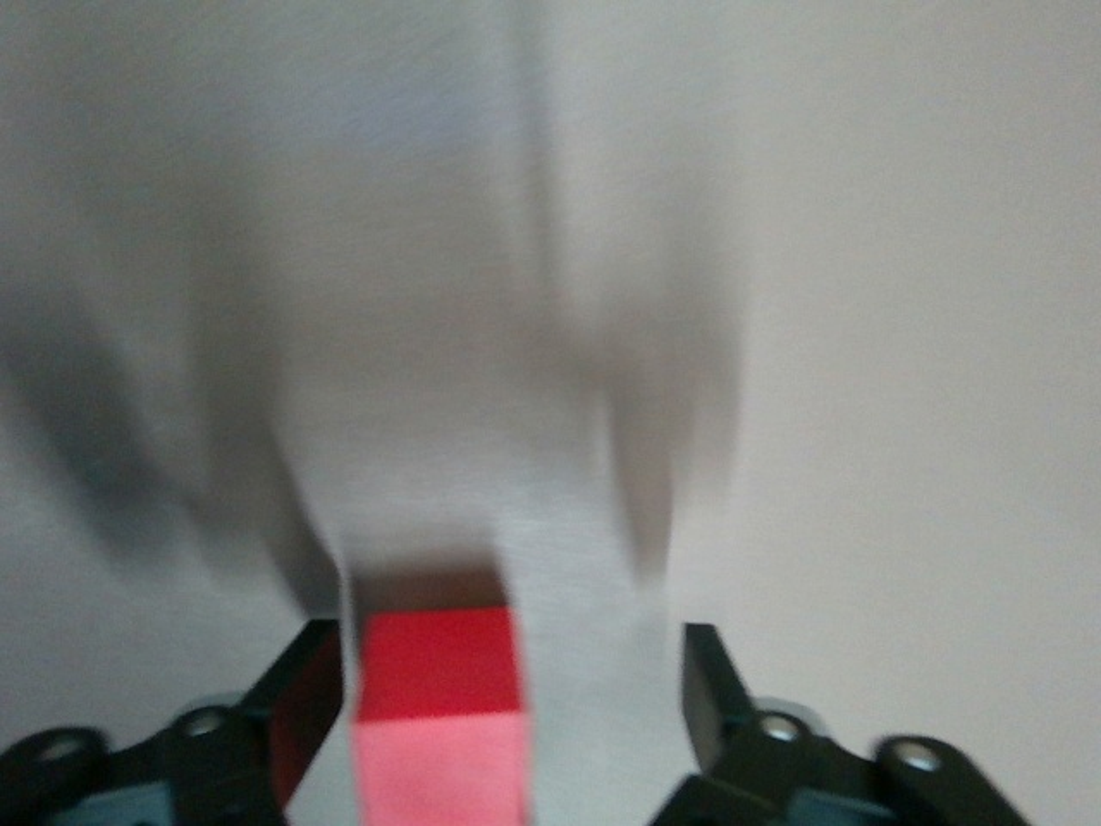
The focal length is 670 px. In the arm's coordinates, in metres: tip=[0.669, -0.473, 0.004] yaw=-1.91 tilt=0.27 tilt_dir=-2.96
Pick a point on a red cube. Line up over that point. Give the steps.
Red cube: pixel (437, 687)
Where the gripper would land: (513, 672)
Offset right in the image ≈ -0.017 m
Offset up in the image ≈ 0.015 m (measured in the arm's xy plane; from this camera angle, the point appears below the landing spot)
Image right, in the arm's axes = (cos(yaw), sin(yaw)) = (cos(-1.91), sin(-1.91)) = (-0.333, -0.943)
Image up, in the arm's axes = (-sin(yaw), cos(yaw)) = (0.943, -0.333)
Move = offset right × image right + offset up × image up = -0.017 × (-0.333, -0.943) + 0.015 × (0.943, -0.333) = (0.020, 0.011) m
Goal = tip + move = (0.669, -0.473) + (0.020, 0.011) = (0.689, -0.462) m
Length of the move = √(0.020² + 0.011²) = 0.023 m
Lined up already (within 0.02 m)? 0.023 ≥ 0.02, so no
